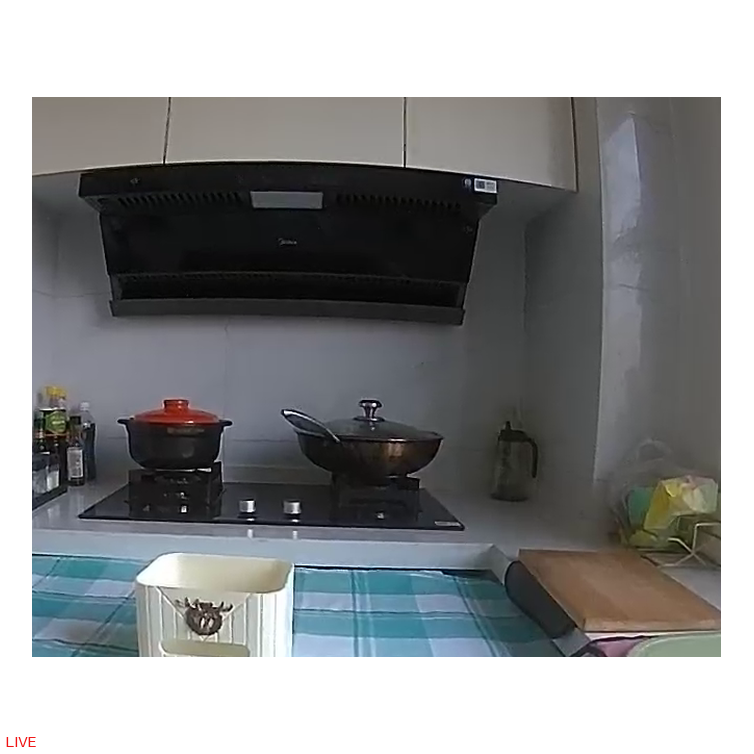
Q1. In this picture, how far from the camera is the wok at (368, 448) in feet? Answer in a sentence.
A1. The depth is 4.2 feet.

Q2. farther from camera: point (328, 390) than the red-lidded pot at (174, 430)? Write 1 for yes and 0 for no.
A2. 1

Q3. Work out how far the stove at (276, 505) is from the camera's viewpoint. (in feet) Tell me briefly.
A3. About 4.3 feet.

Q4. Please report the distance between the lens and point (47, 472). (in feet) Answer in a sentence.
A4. It's 4.2 feet away.

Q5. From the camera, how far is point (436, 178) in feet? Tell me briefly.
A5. 4.4 feet from the camera.

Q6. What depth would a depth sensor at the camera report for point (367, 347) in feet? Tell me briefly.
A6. Somewhere near 5.5 feet.

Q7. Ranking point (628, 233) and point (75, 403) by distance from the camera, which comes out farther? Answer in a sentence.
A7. My answer is point (75, 403).

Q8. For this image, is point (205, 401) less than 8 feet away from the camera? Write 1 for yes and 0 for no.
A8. 1

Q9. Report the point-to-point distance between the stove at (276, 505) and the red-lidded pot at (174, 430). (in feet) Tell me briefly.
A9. Estimated: 0.9 feet.

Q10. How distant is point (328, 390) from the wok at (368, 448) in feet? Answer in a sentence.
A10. It comes to 1.4 feet.

